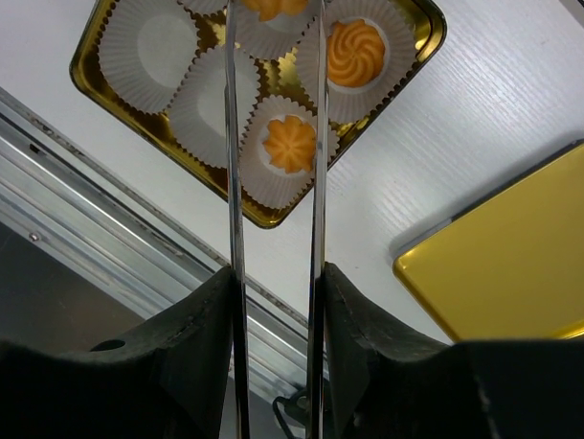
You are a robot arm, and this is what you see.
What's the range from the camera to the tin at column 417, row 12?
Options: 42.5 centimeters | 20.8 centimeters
20.8 centimeters
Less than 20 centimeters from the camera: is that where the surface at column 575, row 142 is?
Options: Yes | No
No
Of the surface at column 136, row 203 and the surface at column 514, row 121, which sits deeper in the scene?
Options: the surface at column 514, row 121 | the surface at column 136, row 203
the surface at column 136, row 203
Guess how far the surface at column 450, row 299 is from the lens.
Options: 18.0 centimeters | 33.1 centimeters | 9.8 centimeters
33.1 centimeters
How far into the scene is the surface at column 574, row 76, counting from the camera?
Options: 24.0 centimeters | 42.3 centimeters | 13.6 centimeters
24.0 centimeters
